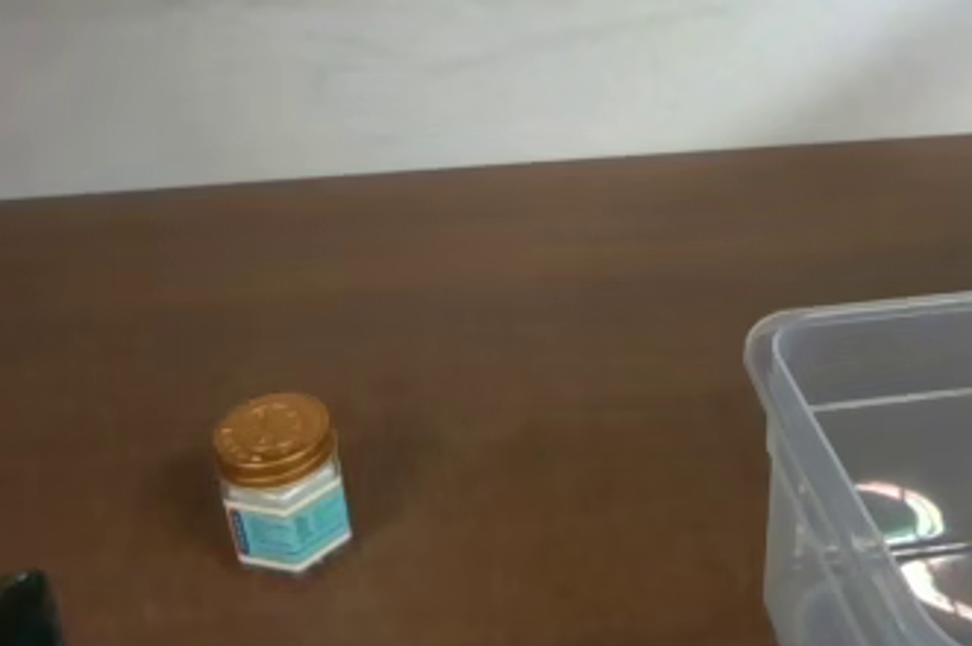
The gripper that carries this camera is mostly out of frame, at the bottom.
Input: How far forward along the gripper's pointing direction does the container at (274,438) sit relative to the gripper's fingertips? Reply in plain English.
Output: Around 18.3 centimeters to go.
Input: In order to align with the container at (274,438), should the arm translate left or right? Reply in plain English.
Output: Left, no doubt.
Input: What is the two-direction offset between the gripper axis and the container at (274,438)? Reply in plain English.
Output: You'd move 8.4 centimeters to the left and 11.0 centimeters down.
